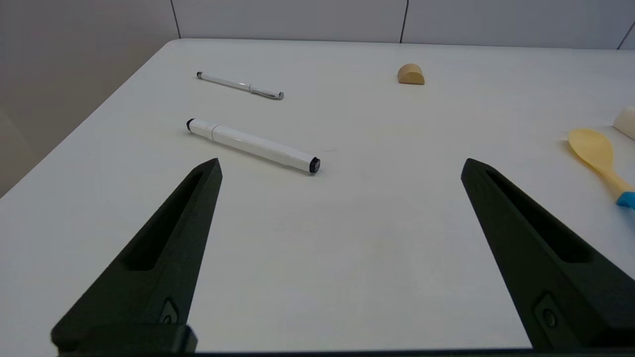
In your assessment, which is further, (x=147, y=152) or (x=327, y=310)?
(x=147, y=152)

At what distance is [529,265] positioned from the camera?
79mm

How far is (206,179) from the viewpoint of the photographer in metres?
0.10

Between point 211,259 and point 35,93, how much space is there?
734mm

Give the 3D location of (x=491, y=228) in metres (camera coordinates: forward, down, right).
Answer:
(0.098, 0.014, 0.052)

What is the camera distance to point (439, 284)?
0.719ft

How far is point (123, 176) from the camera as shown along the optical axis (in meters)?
0.30

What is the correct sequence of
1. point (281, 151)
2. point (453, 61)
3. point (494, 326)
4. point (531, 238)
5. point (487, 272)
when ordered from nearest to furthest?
point (531, 238), point (494, 326), point (487, 272), point (281, 151), point (453, 61)

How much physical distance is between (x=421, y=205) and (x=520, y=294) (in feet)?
0.67

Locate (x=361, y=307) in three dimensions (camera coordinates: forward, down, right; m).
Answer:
(0.206, 0.080, 0.025)

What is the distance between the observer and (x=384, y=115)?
16.04 inches

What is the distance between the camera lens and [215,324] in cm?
19.6

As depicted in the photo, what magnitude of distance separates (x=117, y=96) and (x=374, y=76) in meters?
0.37

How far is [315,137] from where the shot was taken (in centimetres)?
36.3

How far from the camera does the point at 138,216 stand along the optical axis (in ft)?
0.86

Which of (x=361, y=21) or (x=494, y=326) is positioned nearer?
(x=494, y=326)

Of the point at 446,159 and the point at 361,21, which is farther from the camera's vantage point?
the point at 361,21

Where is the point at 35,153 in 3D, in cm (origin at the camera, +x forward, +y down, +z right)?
(78.7, -7.2, -71.1)

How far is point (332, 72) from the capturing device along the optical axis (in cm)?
51.1

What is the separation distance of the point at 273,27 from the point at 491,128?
1.435ft

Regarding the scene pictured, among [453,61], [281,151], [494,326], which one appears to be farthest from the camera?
[453,61]

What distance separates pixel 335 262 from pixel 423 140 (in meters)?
0.20

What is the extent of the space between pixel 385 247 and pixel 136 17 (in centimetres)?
62.6
